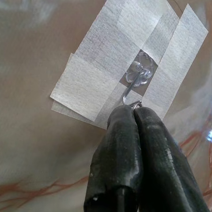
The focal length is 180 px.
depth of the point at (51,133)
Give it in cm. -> ~10.8 cm.
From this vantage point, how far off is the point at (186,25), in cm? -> ~12.4 cm.
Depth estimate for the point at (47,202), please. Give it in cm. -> ~13.0 cm.
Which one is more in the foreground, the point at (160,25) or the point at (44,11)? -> The point at (44,11).
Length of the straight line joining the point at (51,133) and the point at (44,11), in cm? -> ~6.5 cm.
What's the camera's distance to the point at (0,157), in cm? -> ~10.0 cm.
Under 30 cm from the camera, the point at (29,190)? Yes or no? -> Yes.
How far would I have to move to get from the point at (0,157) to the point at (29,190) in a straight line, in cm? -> ~3.3 cm.
